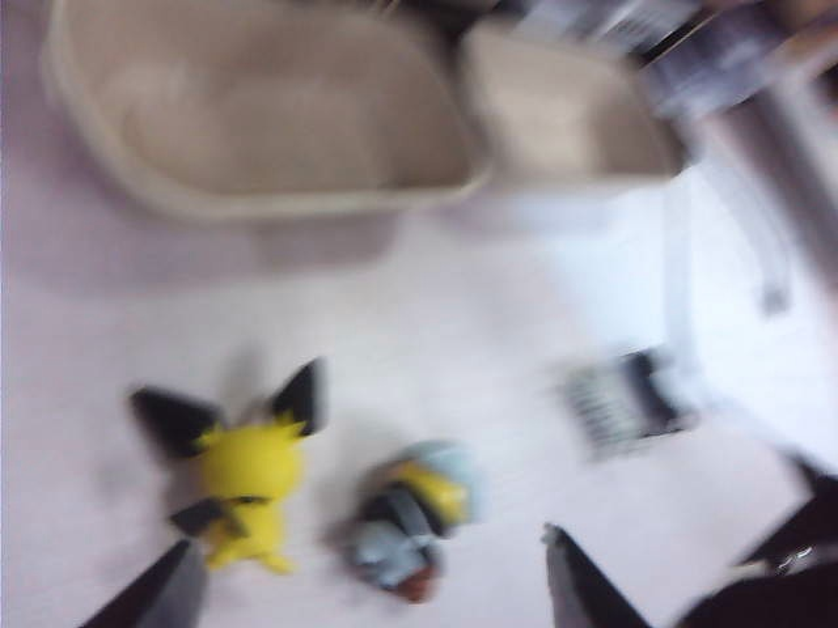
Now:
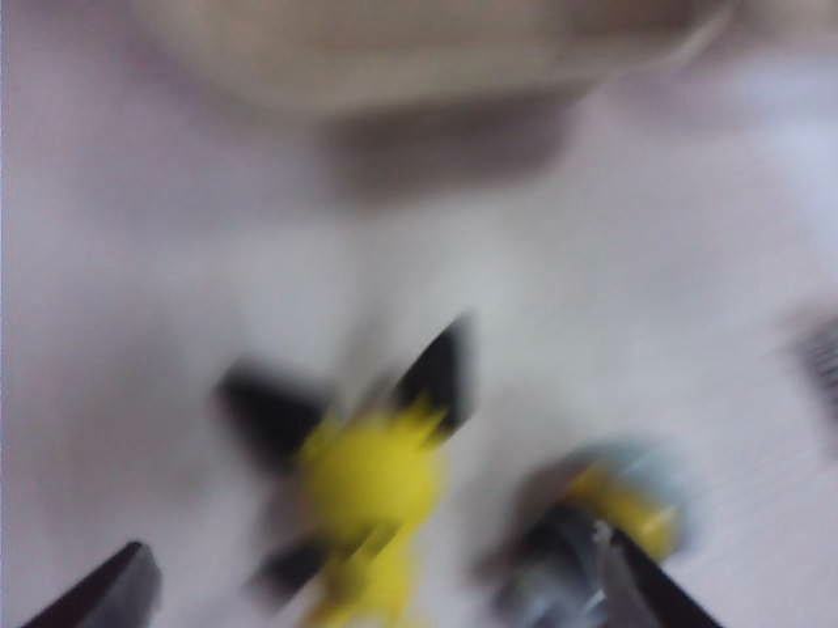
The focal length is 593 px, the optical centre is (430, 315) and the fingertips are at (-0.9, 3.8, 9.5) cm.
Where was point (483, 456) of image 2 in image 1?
[334, 456]
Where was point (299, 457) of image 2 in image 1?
[194, 450]
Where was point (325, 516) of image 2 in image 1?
[215, 490]
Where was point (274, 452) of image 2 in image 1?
[174, 446]
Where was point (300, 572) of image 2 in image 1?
[198, 524]
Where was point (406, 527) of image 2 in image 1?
[278, 499]
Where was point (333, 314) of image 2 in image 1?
[219, 352]
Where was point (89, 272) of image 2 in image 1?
[29, 313]
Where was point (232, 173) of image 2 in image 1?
[140, 250]
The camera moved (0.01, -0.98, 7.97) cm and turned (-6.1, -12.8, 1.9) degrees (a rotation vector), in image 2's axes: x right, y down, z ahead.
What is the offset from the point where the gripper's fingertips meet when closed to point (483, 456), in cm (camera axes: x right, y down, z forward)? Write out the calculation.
Match in image 1: (334, 456)
Lens distortion: small
Without the rotation = (334, 456) rotated by (6.1, 12.8, -1.9) degrees = (472, 390)
Parallax in y = 390 - 456 = -66 px
Pixels from centre = 390 - 315 = 75 px
Depth = (focal length * move down - pixels from centre * move ahead) / parallax = (593 * (-0.98) - 75 * 7.97) / (-66) = (-581.14 - 597.75) / (-66) = -1178.89 / (-66) = 17.9 cm
Right of the camera = (x - centre x) * depth / focal length = (483 - 430) * 17.9 / 593 = 1.6 cm
Down from the camera = (y - centre y) * depth / focal length = (456 - 315) * 17.9 / 593 = 4.3 cm
From the fingertips = (right, down, depth) - fingertips = (1.6, 4.3, 17.9) - (-0.9, 3.8, 9.5) = (2.5, 0.5, 8.4) cm
If I closed now, would that point be between the fingertips? no
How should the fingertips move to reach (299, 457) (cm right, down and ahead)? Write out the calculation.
Match in image 1: (194, 450)
Lens distortion: small
Without the rotation = (194, 450) rotated by (6.1, 12.8, -1.9) degrees = (343, 384)
Parallax in y = 384 - 457 = -73 px
Pixels from centre = 384 - 315 = 69 px
Depth = (focal length * move down - pixels from centre * move ahead) / parallax = (593 * (-0.98) - 69 * 7.97) / (-73) = (-581.14 - 549.93) / (-73) = -1131.07 / (-73) = 15.5 cm
Right of the camera = (x - centre x) * depth / focal length = (299 - 430) * 15.5 / 593 = -3.4 cm
Down from the camera = (y - centre y) * depth / focal length = (457 - 315) * 15.5 / 593 = 3.7 cm
From the fingertips = (right, down, depth) - fingertips = (-3.4, 3.7, 15.5) - (-0.9, 3.8, 9.5) = (-2.5, -0.1, 6.0) cm
If I closed now, would that point be between the fingertips? no
